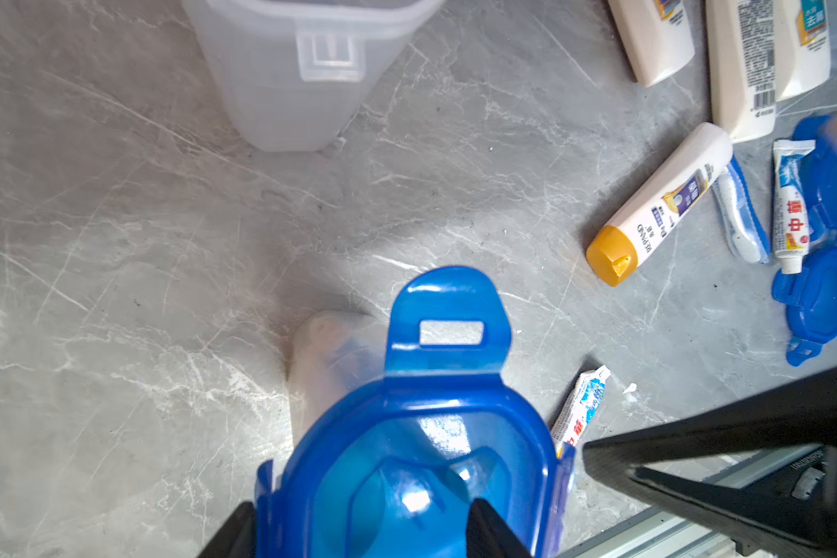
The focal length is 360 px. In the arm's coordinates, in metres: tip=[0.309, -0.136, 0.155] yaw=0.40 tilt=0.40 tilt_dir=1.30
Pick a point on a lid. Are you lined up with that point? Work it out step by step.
Lid: pixel (417, 423)
Spot straight below the gripper: (365, 519)
Error right in the image ≈ 0.013 m
Error up in the image ≈ 0.025 m
Image right, in the arm's axes = (cos(yaw), sin(yaw)) = (cos(0.40), sin(0.40)) = (0.921, 0.389)
Image up, in the arm's axes = (-sin(yaw), cos(yaw)) = (-0.389, 0.921)
Move = error right * image right + error up * image up = 0.013 * (0.921, 0.389) + 0.025 * (-0.389, 0.921) = (0.002, 0.028) m
Goal = tip + move = (0.309, -0.136) + (0.002, 0.028) = (0.311, -0.108) m
Length of the move = sqrt(0.002^2 + 0.028^2) = 0.028 m
Lined up (within 0.02 m)? 0.028 >= 0.02, so no
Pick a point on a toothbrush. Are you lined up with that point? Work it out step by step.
Toothbrush: pixel (740, 222)
Spot straight below the gripper: (365, 519)
Error right in the image ≈ 0.348 m
Error up in the image ≈ 0.086 m
Image right, in the arm's axes = (cos(yaw), sin(yaw)) = (cos(0.40), sin(0.40)) = (0.921, 0.389)
Image up, in the arm's axes = (-sin(yaw), cos(yaw)) = (-0.389, 0.921)
Move = error right * image right + error up * image up = 0.348 * (0.921, 0.389) + 0.086 * (-0.389, 0.921) = (0.287, 0.215) m
Goal = tip + move = (0.309, -0.136) + (0.287, 0.215) = (0.596, 0.079) m
Length of the move = sqrt(0.287^2 + 0.215^2) = 0.359 m
Lined up (within 0.02 m)? 0.359 >= 0.02, so no
